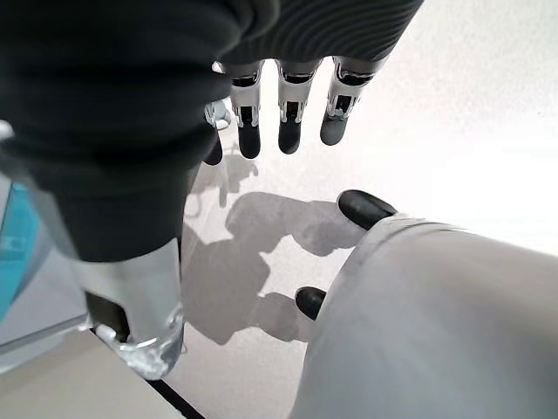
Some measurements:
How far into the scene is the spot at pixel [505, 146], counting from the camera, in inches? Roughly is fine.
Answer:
Approximately 21 inches.
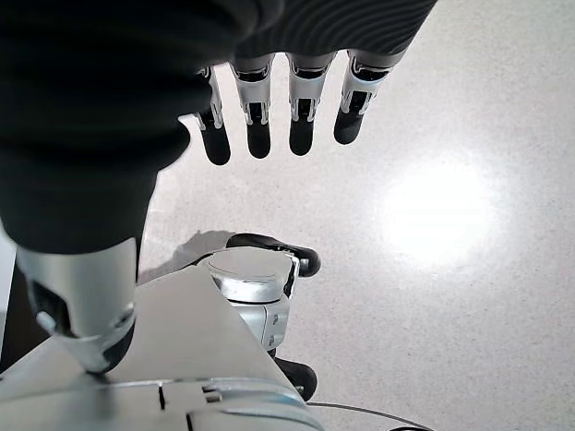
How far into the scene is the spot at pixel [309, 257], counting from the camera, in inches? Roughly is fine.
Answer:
Approximately 23 inches.
